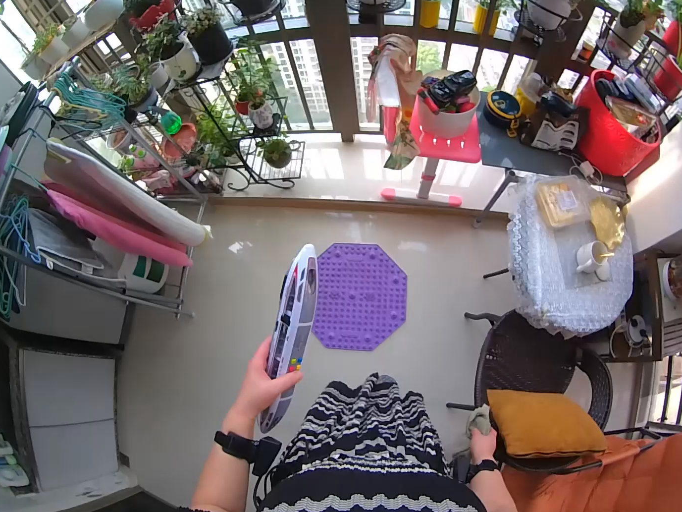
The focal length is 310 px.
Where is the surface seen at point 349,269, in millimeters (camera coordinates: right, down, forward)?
(40, 64, 1499)

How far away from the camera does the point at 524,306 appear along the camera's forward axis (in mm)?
857

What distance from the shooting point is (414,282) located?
5.586ft

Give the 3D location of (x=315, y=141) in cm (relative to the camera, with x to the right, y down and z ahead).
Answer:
(-14.6, -62.9, 160.1)

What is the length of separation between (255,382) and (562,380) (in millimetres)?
1111

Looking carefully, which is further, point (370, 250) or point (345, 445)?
point (370, 250)

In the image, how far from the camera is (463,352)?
1315 mm

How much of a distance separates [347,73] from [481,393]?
1291mm

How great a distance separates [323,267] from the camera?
1493 mm

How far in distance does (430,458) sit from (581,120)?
3.953ft

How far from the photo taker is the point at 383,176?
203.6cm

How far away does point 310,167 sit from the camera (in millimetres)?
1915

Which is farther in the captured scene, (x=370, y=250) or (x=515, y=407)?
(x=370, y=250)

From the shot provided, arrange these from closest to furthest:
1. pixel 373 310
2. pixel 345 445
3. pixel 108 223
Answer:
pixel 345 445 < pixel 108 223 < pixel 373 310

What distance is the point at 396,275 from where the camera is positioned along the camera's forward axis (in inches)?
57.30

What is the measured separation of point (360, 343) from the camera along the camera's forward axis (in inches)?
54.22

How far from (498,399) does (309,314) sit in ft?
2.41

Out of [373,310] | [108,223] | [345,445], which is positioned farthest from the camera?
[373,310]

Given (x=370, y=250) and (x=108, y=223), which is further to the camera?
(x=370, y=250)

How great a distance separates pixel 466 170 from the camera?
1.74 meters

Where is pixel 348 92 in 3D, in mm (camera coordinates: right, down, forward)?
(28, -753, 1267)

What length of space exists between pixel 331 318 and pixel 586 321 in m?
1.08

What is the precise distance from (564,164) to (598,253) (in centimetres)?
46.8
